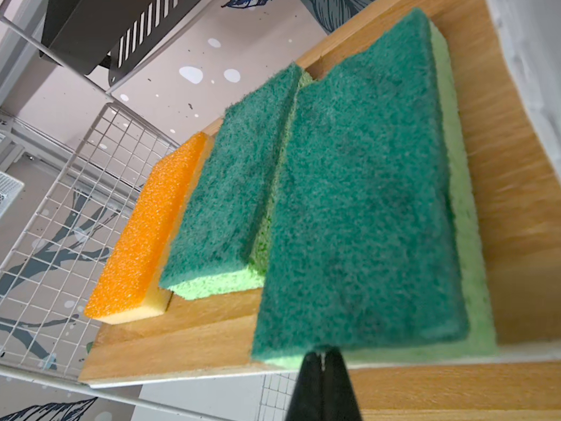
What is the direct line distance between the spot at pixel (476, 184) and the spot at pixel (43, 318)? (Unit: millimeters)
Approximately 756 millimeters

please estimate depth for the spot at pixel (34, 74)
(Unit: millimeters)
Approximately 578 millimeters

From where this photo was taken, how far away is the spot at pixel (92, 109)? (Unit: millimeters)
Approximately 626 millimeters

